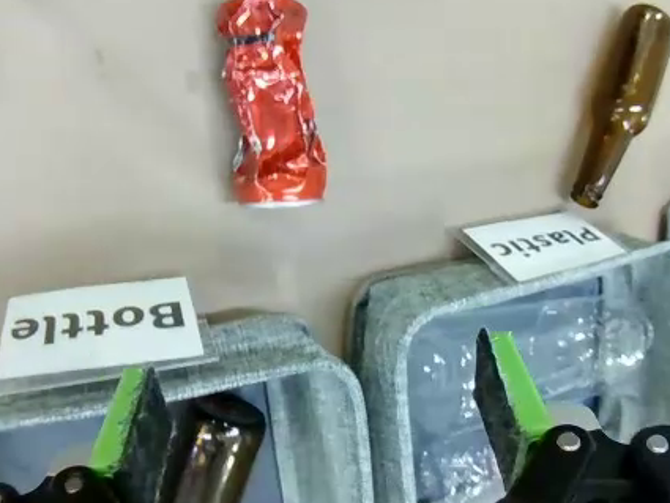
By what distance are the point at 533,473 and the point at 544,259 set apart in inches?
12.36

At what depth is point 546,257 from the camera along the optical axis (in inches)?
15.15

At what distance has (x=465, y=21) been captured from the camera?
39.7 centimetres

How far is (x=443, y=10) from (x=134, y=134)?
23.7cm

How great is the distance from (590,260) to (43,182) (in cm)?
36.5

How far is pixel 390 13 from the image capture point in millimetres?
371

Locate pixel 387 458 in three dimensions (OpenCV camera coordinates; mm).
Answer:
(33, 126, 333)

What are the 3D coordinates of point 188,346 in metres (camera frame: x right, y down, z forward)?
(-0.075, 0.049, 0.284)

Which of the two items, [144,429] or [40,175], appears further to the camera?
[40,175]

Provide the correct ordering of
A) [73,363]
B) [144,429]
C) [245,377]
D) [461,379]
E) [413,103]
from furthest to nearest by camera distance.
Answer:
[461,379], [413,103], [245,377], [73,363], [144,429]

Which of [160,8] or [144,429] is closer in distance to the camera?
[144,429]

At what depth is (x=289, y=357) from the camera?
308mm

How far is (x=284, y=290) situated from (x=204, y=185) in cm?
8.8

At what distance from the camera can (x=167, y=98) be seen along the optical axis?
1.060 feet

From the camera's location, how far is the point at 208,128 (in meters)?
0.336

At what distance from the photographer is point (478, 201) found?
1.393 ft

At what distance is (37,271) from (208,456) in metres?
0.150

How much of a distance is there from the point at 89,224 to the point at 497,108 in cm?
30.5

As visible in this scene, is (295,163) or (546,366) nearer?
(295,163)

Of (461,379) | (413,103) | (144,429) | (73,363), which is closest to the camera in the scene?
(144,429)

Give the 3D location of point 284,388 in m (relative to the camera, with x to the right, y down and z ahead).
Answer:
(-0.033, 0.092, 0.376)

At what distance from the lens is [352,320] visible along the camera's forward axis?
1.287ft

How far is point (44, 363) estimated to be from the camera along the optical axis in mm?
258
